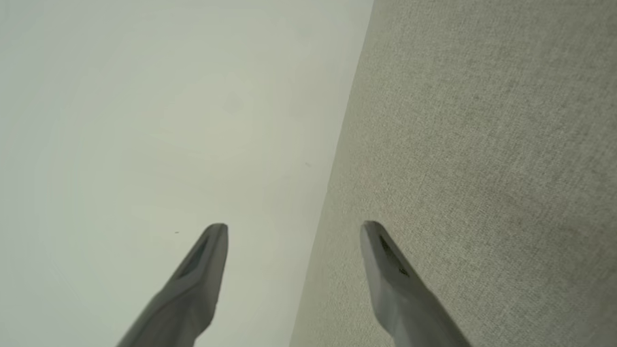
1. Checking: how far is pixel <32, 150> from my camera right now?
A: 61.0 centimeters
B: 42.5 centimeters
A
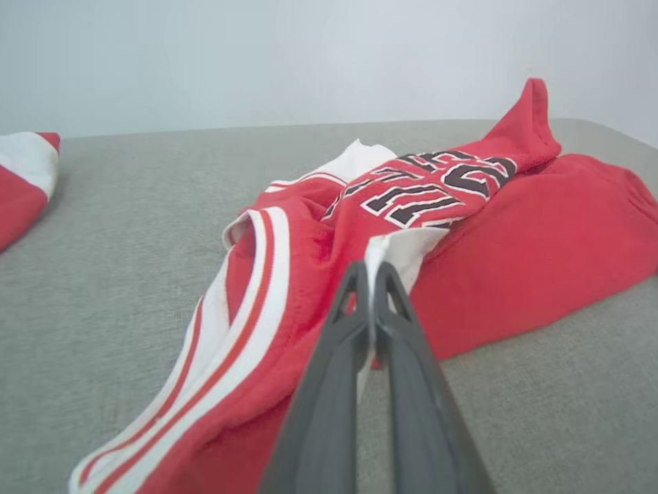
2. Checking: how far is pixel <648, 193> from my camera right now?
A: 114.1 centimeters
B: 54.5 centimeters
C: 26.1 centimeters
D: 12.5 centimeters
C
